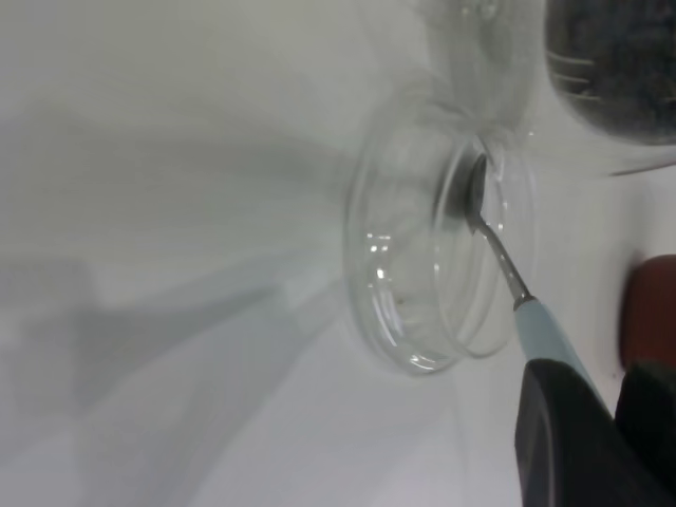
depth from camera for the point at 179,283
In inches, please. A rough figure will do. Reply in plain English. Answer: Looking through the camera, the point at 179,283 is about 5 inches away.
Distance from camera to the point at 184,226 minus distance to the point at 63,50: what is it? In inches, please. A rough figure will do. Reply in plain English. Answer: Relative to the camera, the point at 184,226 is deeper than the point at 63,50 by 1 inch.
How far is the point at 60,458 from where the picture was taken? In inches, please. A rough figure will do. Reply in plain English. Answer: In this image, the depth of the point at 60,458 is roughly 5 inches.
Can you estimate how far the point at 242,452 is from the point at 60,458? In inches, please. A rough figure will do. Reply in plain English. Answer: distance from the point at 60,458 to the point at 242,452 is roughly 2 inches
